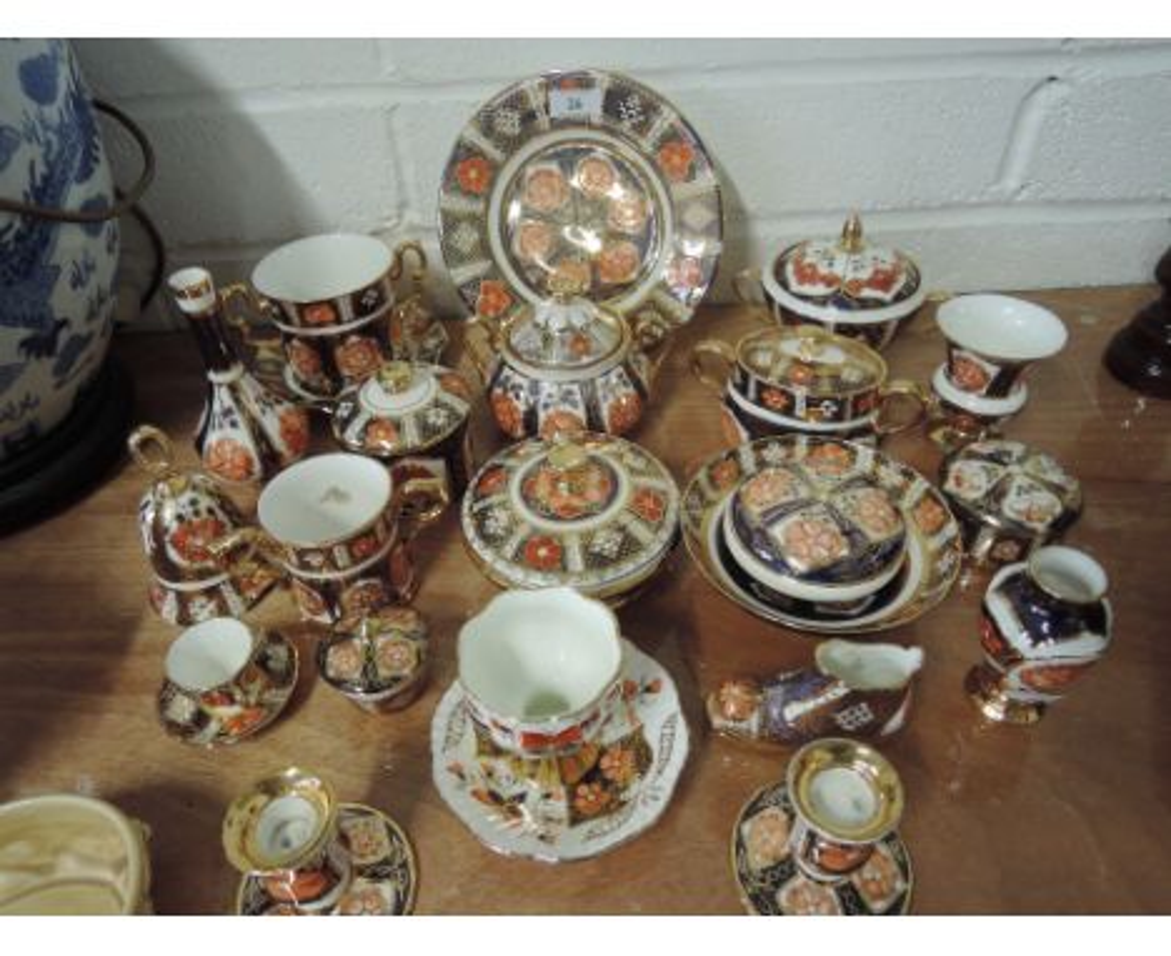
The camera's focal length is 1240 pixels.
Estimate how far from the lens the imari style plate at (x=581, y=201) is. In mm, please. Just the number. 757
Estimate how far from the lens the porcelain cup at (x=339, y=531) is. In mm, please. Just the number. 657
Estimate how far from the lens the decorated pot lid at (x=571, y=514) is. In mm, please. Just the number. 630
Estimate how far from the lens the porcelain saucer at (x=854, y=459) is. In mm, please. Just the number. 659
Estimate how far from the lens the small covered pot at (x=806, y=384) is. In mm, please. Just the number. 674
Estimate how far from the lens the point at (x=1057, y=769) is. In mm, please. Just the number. 575
